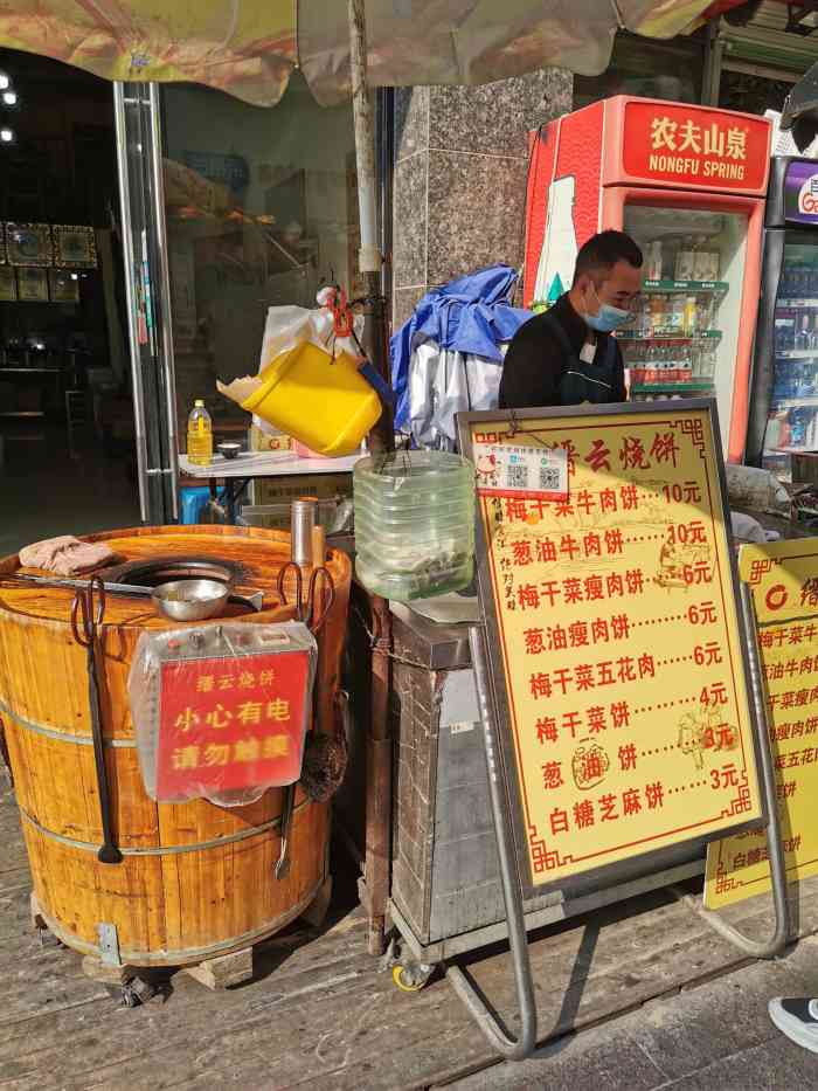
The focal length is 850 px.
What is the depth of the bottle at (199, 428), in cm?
395.0
